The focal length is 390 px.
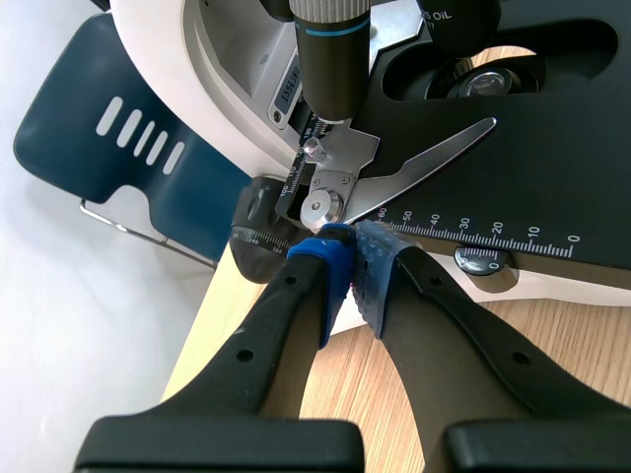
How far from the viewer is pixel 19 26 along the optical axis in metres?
0.942

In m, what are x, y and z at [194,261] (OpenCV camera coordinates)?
(-0.402, 0.059, 1.262)

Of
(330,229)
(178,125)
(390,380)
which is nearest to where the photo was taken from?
(330,229)

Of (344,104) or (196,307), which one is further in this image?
(196,307)

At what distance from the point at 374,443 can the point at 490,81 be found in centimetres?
25.4

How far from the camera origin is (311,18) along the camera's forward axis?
102 millimetres

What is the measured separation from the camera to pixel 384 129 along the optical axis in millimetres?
153

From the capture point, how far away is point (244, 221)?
0.226 meters

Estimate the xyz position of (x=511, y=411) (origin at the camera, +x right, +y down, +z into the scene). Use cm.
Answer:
(3.1, 2.7, 6.2)

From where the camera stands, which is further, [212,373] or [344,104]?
[344,104]

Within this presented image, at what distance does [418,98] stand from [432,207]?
0.060 metres

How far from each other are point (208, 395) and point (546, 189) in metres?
0.105

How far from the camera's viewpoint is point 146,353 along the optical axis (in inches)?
41.16

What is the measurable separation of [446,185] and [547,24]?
0.219 ft

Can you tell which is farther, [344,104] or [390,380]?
[390,380]

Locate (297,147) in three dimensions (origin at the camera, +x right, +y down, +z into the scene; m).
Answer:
(-0.011, -0.051, 0.205)

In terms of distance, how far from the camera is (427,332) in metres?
0.089

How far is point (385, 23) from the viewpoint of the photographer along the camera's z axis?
0.579ft

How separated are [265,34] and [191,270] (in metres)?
1.138

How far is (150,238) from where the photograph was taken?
1.062 m

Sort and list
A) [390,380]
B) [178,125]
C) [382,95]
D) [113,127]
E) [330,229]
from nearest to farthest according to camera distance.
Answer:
[330,229] < [382,95] < [390,380] < [113,127] < [178,125]

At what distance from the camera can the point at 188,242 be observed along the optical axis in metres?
1.114

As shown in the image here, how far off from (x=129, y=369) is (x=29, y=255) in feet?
1.200
